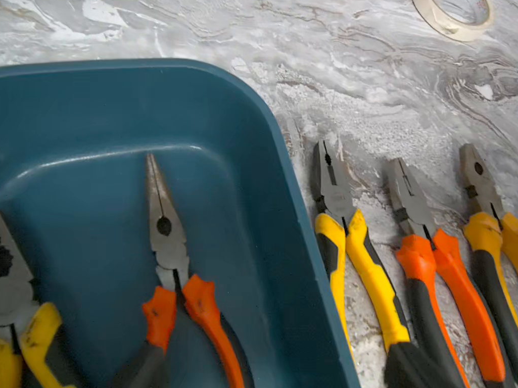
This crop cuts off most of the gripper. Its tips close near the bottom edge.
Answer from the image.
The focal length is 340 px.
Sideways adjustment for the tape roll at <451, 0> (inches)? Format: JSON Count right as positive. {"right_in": 7.8}
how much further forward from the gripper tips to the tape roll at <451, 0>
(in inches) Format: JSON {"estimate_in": 14.3}
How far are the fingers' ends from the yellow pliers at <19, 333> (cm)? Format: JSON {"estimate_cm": 13.1}
